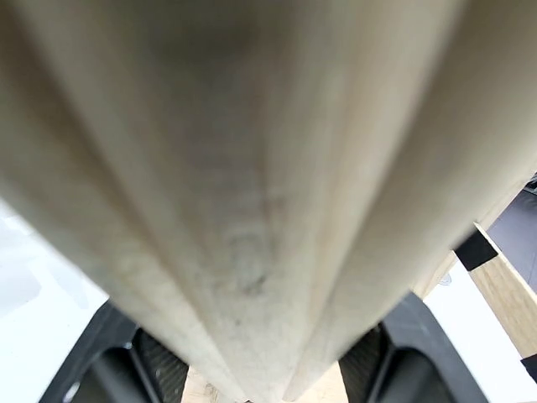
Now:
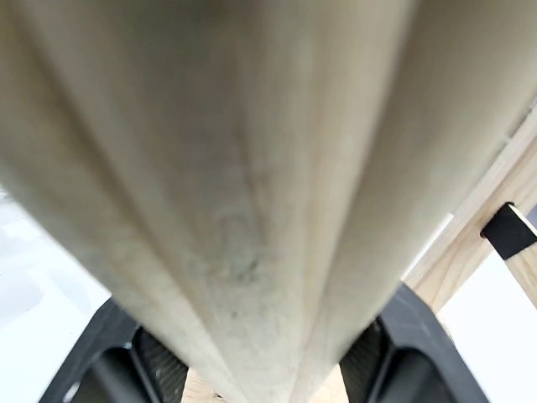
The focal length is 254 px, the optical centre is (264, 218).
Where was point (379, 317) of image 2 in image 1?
on the gripper
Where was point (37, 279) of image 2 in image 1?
[35, 272]
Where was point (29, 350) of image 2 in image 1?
[27, 339]
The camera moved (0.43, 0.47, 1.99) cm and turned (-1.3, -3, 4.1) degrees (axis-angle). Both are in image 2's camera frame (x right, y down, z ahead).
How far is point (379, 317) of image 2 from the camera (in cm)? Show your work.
In image 1: it moves with the camera, so can't triangulate
Depth by eye: about 5.5 cm
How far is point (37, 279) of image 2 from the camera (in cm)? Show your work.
In image 1: (35, 272)
Lens distortion: small
With the camera's turn undone = (35, 272) rotated by (1.3, 3, -4.1) degrees = (63, 279)
Disparity in x = 63 - 37 = 26 px
Pixels from centre = 63 - 264 = -201 px
Depth = (focal length * move right - pixels from centre * move ahead) / disparity = (254 * 0.43 - (-201) * 1.99) / 26 = (109.22 - (-399.99)) / 26 = 509.21 / 26 = 19.6 cm
